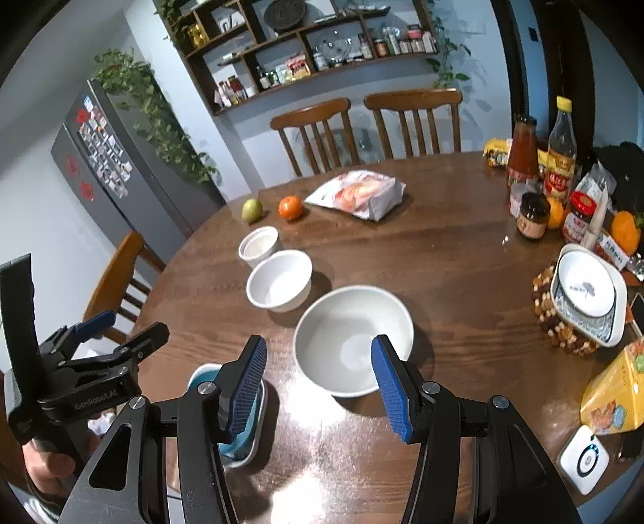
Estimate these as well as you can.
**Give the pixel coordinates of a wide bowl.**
(353, 339)

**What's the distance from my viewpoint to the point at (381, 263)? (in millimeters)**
410 mm.

